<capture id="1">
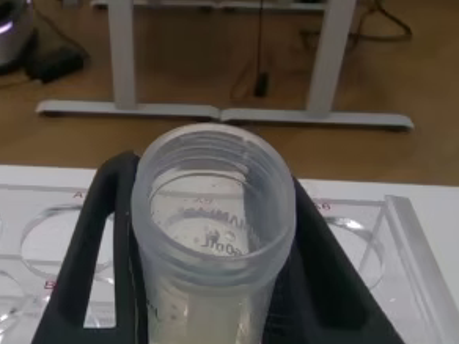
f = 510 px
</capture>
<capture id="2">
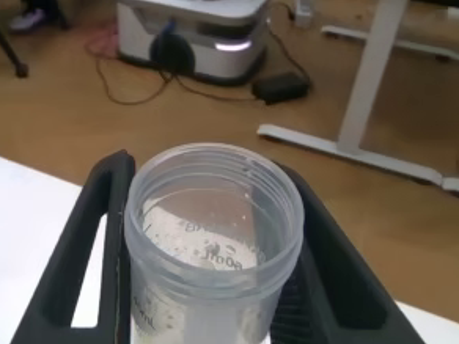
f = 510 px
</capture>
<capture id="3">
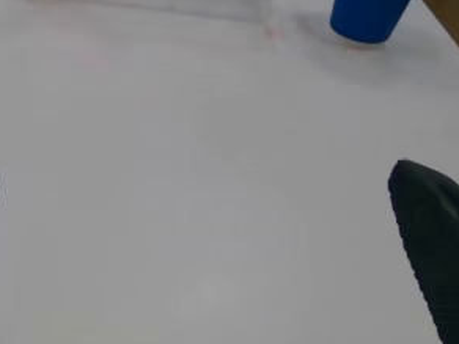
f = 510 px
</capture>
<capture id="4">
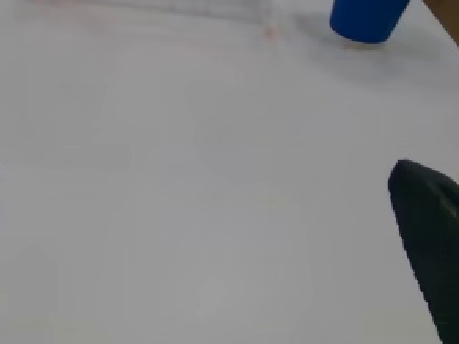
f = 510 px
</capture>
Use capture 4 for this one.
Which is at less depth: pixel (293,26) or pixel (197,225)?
pixel (197,225)

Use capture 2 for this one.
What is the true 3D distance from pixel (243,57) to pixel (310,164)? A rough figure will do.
0.5 meters

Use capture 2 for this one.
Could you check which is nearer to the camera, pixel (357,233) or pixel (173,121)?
pixel (357,233)

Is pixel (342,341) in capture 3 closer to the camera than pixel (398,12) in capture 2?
yes

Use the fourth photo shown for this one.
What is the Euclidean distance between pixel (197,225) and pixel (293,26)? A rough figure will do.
0.3 meters

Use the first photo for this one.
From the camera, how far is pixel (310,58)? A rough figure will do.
2.0 meters

